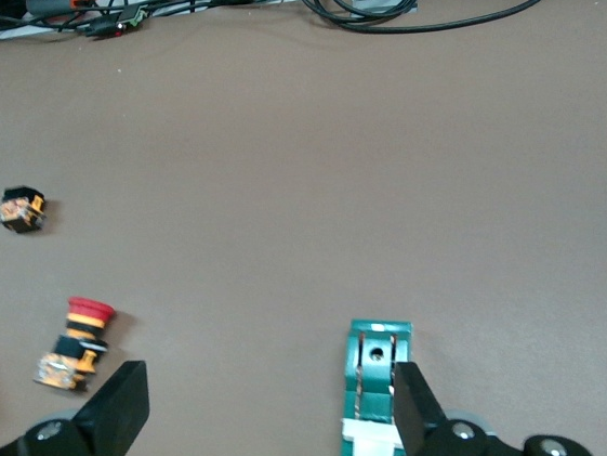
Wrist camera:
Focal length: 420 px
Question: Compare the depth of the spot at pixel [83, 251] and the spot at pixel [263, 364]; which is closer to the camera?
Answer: The spot at pixel [263, 364]

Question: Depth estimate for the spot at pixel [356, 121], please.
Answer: 16.7 inches

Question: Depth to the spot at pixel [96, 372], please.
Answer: 14.2 inches

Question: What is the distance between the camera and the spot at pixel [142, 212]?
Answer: 17.1 inches

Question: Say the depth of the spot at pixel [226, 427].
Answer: 12.4 inches

